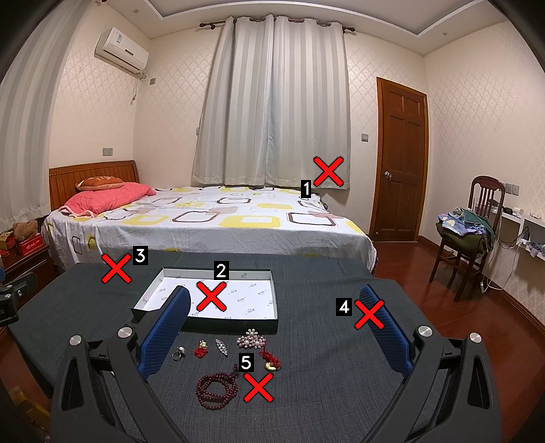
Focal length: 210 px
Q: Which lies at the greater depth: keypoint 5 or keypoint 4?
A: Keypoint 5
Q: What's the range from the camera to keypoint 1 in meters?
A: 2.09m
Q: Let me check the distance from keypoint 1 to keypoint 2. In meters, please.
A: 1.91m
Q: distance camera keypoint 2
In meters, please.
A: 0.49m
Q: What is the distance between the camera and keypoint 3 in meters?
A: 0.56m
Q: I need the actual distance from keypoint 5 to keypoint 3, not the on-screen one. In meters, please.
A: 0.61m
